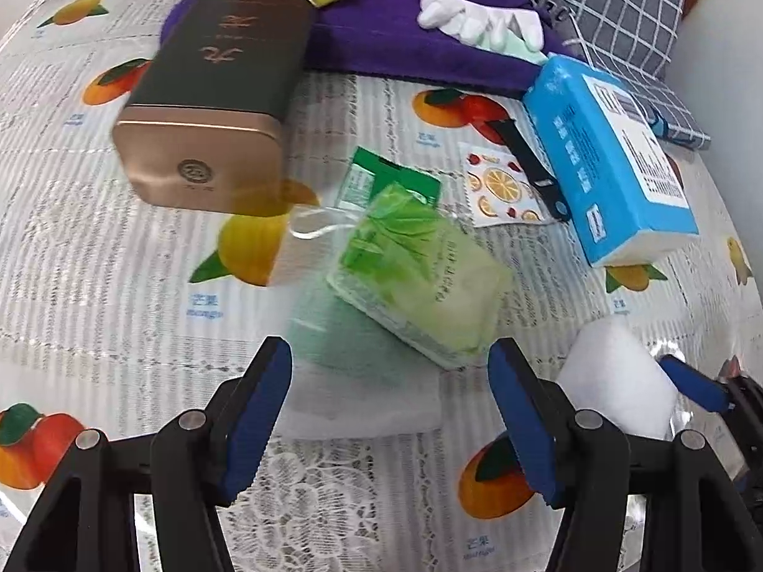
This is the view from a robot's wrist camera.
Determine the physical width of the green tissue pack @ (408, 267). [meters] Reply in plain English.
Around 0.075m across.
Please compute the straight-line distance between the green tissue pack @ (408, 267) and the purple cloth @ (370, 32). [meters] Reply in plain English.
Close to 0.172m.
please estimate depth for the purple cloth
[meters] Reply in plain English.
It's roughly 0.229m from the lens.
